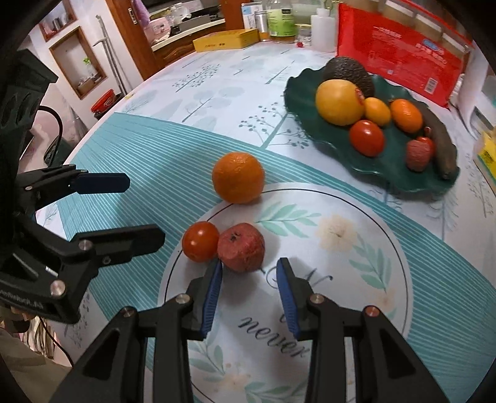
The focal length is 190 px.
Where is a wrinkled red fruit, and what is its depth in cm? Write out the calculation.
Location: (241, 244)
Endpoints: (241, 223), (241, 272)
Apparent size = 272 - 223 = 49 px
True size ~ 3.1 cm
Depth = focal length * true size / apparent size = 190 * 3.1 / 49 = 12.0 cm
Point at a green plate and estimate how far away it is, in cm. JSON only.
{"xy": [388, 165], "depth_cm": 14.3}
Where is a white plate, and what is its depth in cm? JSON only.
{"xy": [336, 244], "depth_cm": 12.8}
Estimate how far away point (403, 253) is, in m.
0.11
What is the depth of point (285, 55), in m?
0.30
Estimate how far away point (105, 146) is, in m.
0.25
